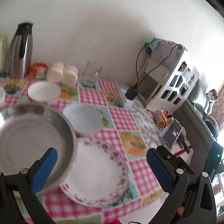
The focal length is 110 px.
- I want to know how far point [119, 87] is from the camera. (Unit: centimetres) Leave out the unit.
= 66.9
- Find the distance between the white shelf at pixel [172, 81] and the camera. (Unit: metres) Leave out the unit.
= 0.559
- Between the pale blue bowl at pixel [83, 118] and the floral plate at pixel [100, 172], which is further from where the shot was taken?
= pale blue bowl
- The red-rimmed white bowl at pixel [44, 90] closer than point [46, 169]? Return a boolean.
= false
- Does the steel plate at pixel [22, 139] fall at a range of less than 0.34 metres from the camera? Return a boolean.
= true
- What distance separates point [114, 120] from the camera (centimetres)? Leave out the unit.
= 41.4
